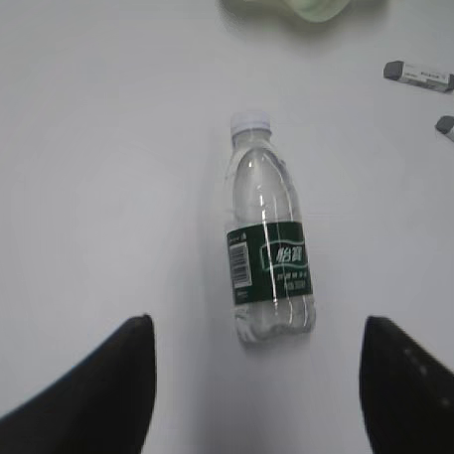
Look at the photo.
> Side offset from my fingertips to the bottle at 273,302?
0.6 inches to the right
> How much more must the gripper move forward for its fingers to be level with the bottle at 273,302?
[A] 4.0 inches
[B] 7.8 inches
B
